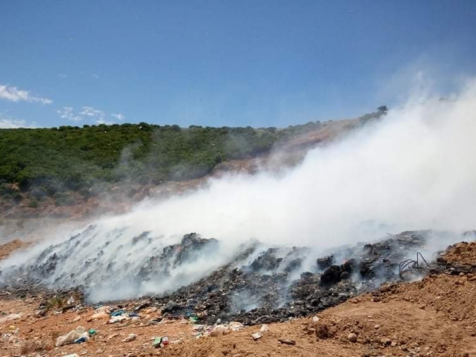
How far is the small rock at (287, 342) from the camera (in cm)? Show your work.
Edge pixels: (277, 341), (295, 342)
Physical size ~ 24.2 cm
Apparent size = sqrt((295 - 277)**2 + (342 - 341)**2) = 18 px
Focal length ~ 370 px
Distance = focal length * physical size / apparent size = 370 * 24.2 / 18 = 497.4 cm
